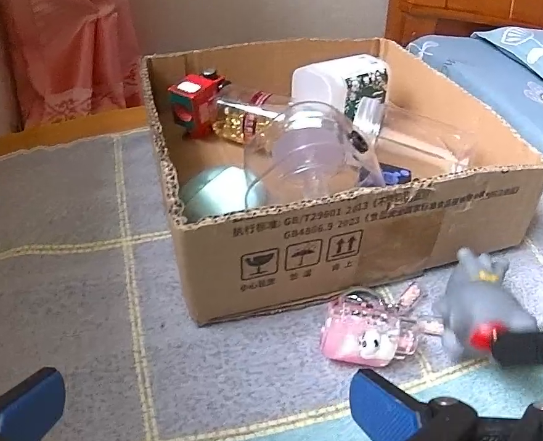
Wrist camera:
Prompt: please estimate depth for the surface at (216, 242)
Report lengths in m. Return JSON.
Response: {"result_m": 0.215}

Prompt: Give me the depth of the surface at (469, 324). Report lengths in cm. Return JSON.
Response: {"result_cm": 21.8}

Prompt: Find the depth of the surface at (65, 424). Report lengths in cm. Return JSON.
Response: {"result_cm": 20.0}

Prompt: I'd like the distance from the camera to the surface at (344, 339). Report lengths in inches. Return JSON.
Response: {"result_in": 9.0}

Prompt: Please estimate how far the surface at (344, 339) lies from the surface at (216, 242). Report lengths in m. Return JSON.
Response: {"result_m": 0.082}

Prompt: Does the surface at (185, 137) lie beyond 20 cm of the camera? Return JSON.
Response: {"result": true}

